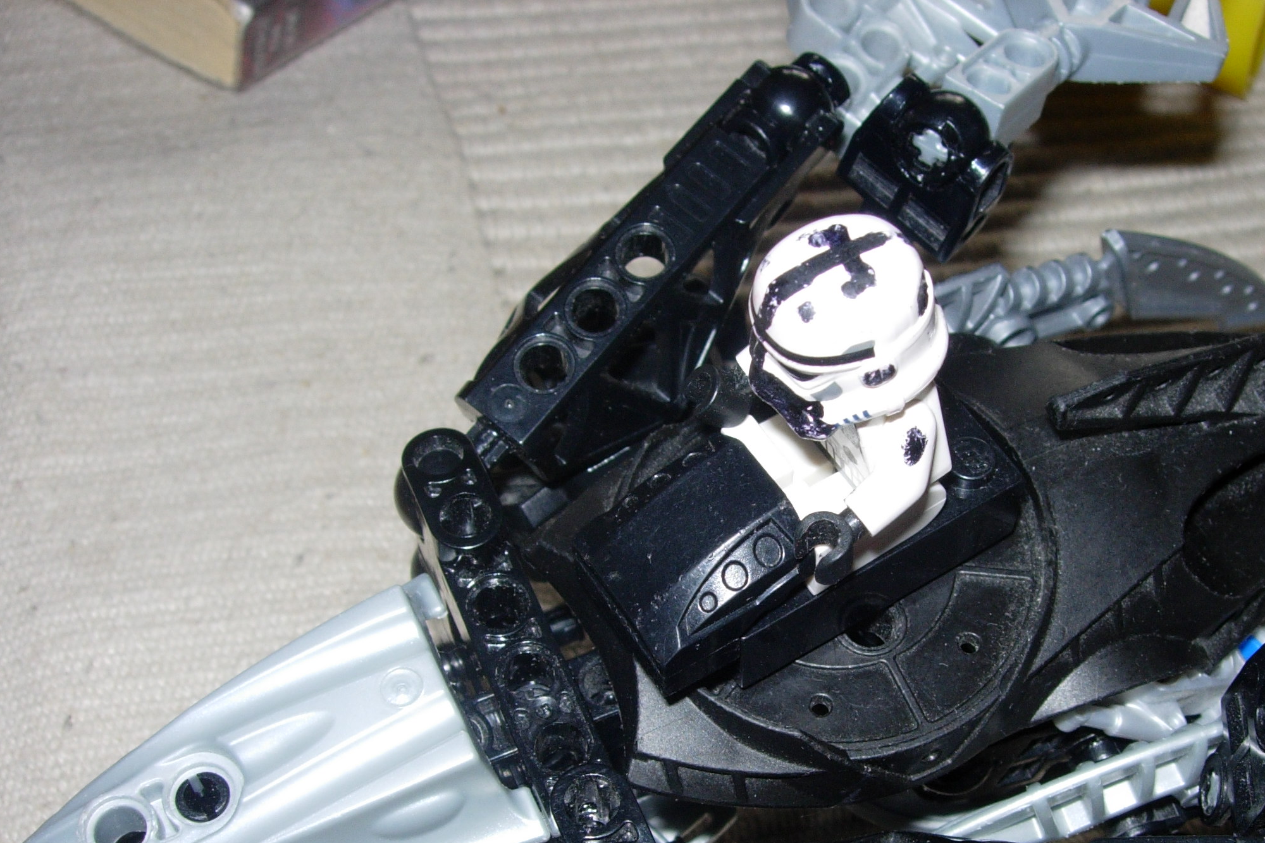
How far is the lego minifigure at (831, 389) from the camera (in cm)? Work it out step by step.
Opposite edges: (821, 218), (821, 591)
True span ≈ 3.2 cm
Apparent span = 591 − 218 = 373 px
Focal length ≈ 1800 px
Distance from the camera = focal length × true span ÷ apparent span = 1800 × 3.2 ÷ 373 = 15.4 cm
